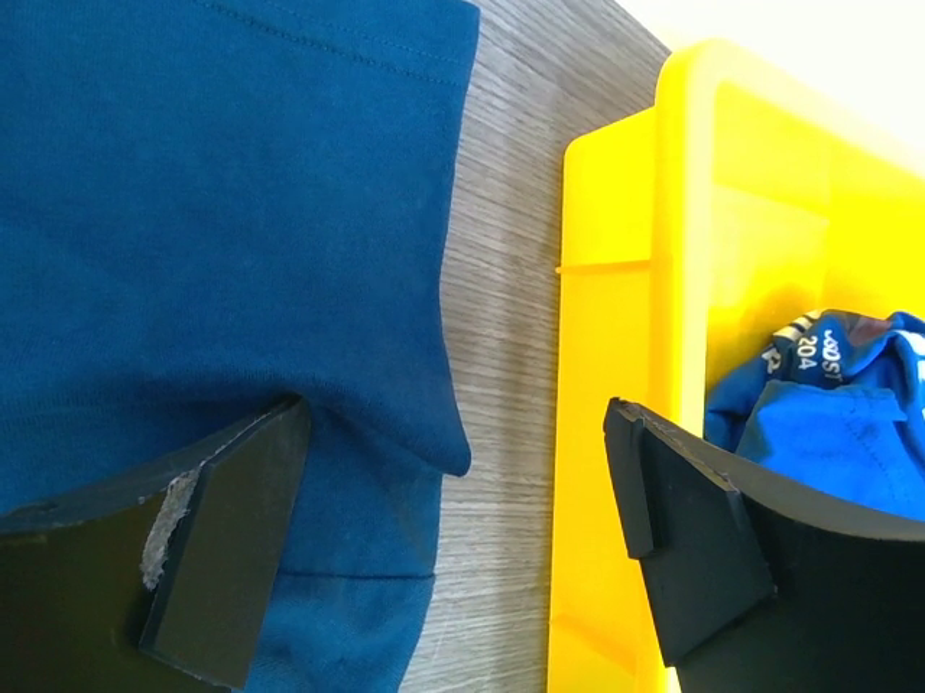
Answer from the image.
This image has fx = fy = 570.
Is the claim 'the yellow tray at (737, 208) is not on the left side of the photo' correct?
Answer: yes
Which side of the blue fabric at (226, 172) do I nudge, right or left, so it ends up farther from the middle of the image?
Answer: right
